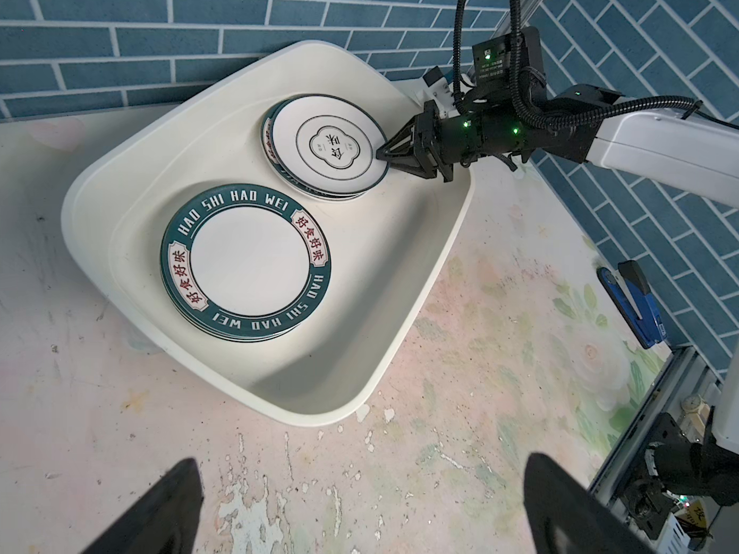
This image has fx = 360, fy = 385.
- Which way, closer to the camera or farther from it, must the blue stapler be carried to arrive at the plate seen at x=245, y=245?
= closer
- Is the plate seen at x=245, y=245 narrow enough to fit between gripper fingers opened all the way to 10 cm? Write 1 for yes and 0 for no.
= 0
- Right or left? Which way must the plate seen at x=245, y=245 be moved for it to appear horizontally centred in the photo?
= right
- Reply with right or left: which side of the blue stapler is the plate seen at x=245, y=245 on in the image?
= left
